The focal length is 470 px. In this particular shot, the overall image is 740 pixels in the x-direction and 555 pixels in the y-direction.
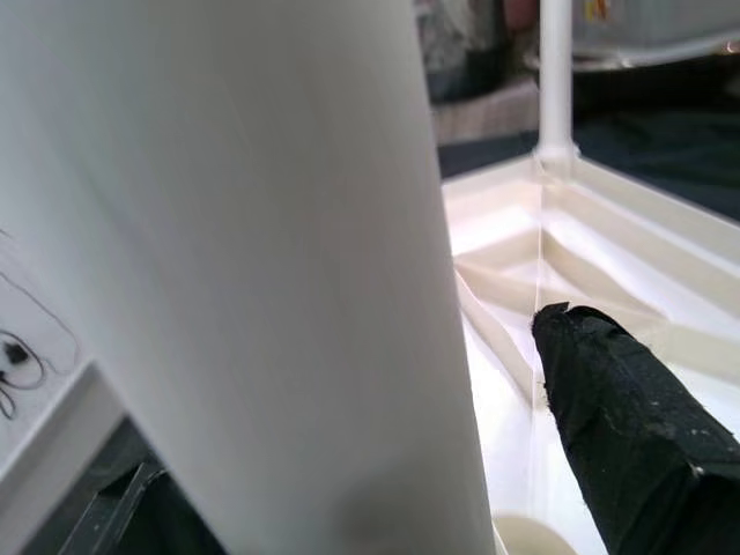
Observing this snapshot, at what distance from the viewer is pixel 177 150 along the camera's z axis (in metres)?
0.052

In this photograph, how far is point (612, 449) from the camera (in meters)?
0.068

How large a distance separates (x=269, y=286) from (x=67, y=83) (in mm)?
33

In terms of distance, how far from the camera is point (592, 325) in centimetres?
8.2

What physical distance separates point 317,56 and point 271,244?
0.025m

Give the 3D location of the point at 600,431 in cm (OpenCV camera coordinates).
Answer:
(3.5, 2.4, 7.1)

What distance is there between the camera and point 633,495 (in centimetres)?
6.3

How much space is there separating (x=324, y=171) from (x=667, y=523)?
0.059 meters

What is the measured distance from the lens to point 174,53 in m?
0.052

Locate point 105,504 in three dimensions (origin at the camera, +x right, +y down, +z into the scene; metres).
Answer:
(-0.035, 0.031, 0.062)

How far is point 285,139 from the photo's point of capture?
0.152 ft

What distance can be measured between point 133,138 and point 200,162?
1.5cm

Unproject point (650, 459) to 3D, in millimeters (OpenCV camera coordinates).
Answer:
(36, 24, 60)

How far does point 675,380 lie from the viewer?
2.61 inches

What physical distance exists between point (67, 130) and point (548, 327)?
8.8 centimetres

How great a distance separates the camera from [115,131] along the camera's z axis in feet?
0.177

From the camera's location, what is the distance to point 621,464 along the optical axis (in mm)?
66
